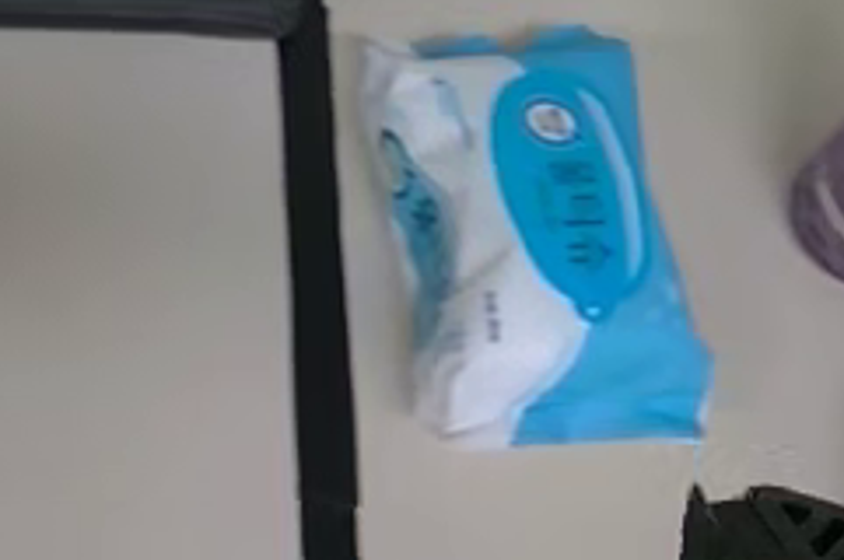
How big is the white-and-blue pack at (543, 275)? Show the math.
Real size ≈ 12.3 cm
Opposite edges: (504, 48), (571, 438)
Apparent size = √((571 - 504)² + (438 - 48)²) = 396 px
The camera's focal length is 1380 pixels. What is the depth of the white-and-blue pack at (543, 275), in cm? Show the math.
Distance from the camera = focal length × real size / apparent size = 1380 × 12.3 / 396 = 42.9 cm
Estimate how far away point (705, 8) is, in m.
0.507
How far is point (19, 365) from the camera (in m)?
0.421
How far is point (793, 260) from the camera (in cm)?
47.7
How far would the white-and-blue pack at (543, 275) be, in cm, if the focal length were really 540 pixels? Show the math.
Distance from the camera = focal length × real size / apparent size = 540 × 12.3 / 396 = 16.8 cm
